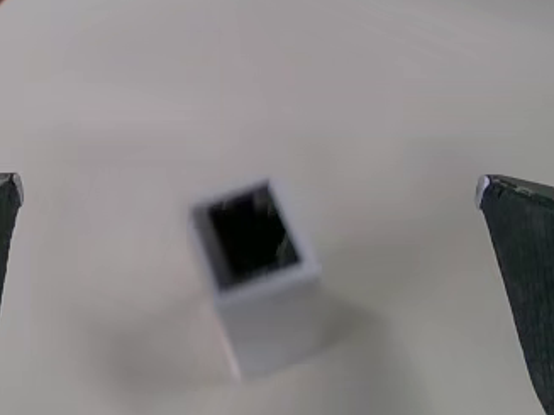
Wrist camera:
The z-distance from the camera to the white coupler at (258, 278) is 4.3 in.
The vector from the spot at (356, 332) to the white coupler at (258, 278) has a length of 1.0 in.
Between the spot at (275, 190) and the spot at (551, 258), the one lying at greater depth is the spot at (275, 190).
